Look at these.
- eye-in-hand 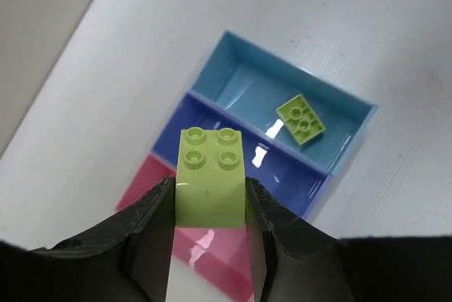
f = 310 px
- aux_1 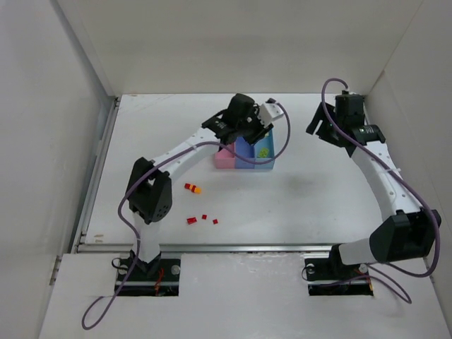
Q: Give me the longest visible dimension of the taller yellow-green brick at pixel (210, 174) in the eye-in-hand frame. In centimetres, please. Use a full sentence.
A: The physical length of the taller yellow-green brick at pixel (210, 174) in the eye-in-hand frame comes to roughly 5.0 centimetres.
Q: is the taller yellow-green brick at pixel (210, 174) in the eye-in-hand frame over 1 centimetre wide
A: yes
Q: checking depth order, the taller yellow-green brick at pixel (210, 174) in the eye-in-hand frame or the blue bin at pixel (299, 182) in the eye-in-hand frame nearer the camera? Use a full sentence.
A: Looking at the taller yellow-green brick at pixel (210, 174) in the eye-in-hand frame and the blue bin at pixel (299, 182) in the eye-in-hand frame, the camera sits closer to the taller yellow-green brick.
